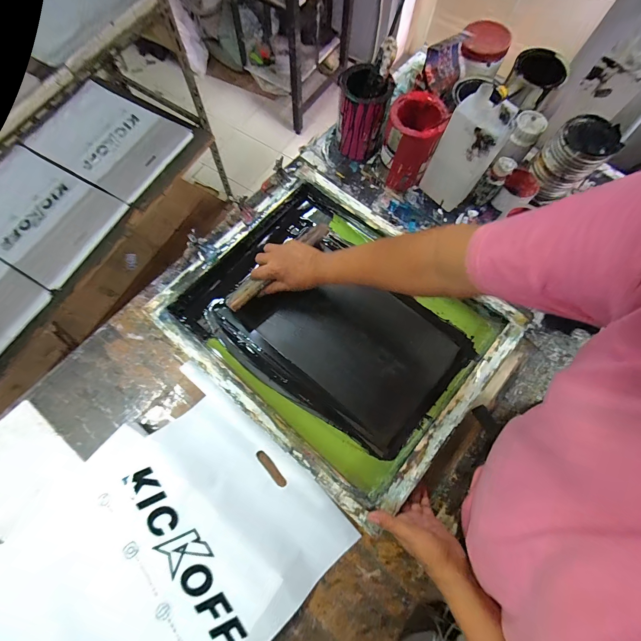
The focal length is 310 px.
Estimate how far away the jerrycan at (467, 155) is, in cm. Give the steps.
Edges: (494, 84), (421, 190)
Actual size ≈ 24.8 cm
Size in pixels = √((494 - 421)² + (190 - 84)²) = 129 px
Distance = focal length × actual size / size in pixels = 310 × 24.8 / 129 = 59.6 cm
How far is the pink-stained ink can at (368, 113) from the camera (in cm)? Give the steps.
Edges: (371, 63), (349, 159)
Actual size ≈ 21.7 cm
Size in pixels = √((371 - 349)² + (159 - 63)²) = 98 px
Distance = focal length × actual size / size in pixels = 310 × 21.7 / 98 = 68.6 cm
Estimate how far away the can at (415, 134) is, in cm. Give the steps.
Edges: (432, 93), (385, 186)
Actual size ≈ 21.5 cm
Size in pixels = √((432 - 385)² + (186 - 93)²) = 104 px
Distance = focal length × actual size / size in pixels = 310 × 21.5 / 104 = 64.1 cm
